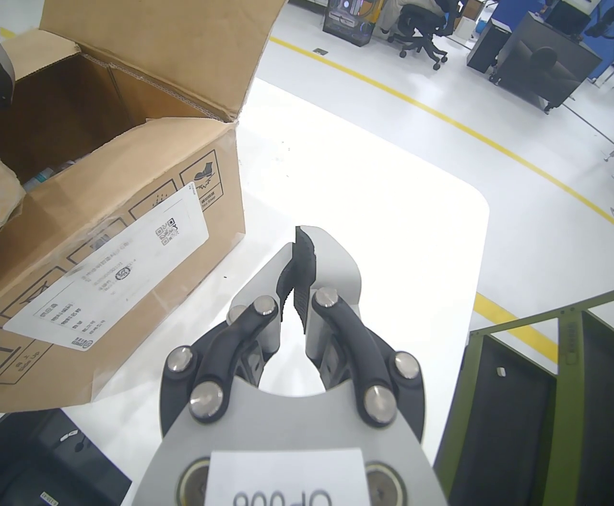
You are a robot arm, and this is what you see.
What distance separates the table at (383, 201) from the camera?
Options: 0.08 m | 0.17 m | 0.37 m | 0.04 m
0.37 m
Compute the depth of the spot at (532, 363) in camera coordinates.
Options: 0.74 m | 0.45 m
0.74 m
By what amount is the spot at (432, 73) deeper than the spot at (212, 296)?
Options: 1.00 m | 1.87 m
1.87 m
